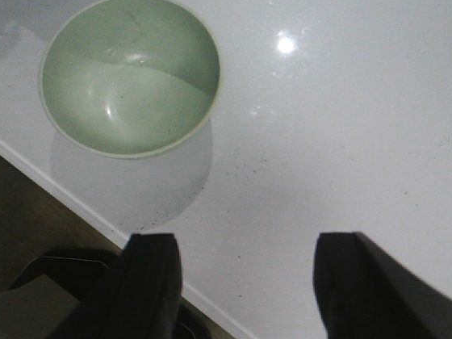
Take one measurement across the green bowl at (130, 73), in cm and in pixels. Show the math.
Actual size: about 12.5 cm
Edge pixels: (46, 52), (214, 99)
Apparent size = sqrt((214 - 46)^2 + (99 - 52)^2) = 174 px
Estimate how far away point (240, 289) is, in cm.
30.8
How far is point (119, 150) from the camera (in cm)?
30.2
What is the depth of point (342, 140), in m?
0.344
